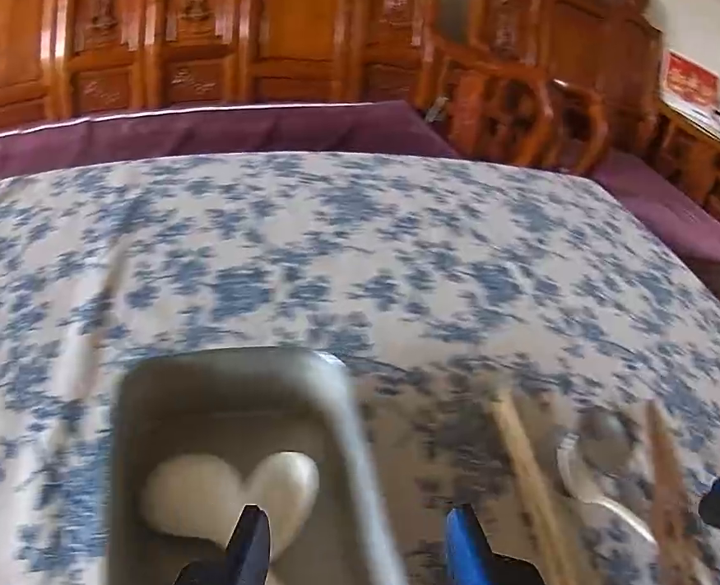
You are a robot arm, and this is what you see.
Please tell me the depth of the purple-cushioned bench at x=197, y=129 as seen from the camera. 962 mm
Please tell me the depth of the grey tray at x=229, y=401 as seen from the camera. 282 mm
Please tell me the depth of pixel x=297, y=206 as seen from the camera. 516 mm
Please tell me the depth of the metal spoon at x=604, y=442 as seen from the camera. 317 mm
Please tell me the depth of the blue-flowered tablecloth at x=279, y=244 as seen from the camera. 453 mm
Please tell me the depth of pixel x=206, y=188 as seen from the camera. 524 mm
